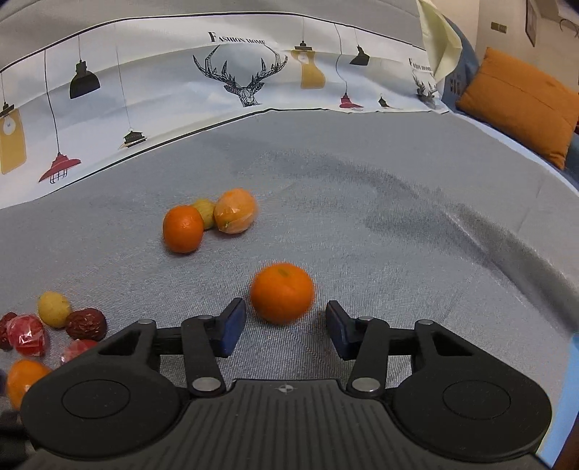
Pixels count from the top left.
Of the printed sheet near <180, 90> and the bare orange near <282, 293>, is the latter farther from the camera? no
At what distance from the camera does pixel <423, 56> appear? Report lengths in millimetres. 657 mm
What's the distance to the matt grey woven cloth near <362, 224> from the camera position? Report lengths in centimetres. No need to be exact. 22 cm
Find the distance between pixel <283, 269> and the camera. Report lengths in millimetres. 140 mm
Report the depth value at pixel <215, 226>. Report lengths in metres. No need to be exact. 0.22 m
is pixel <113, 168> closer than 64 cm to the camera yes
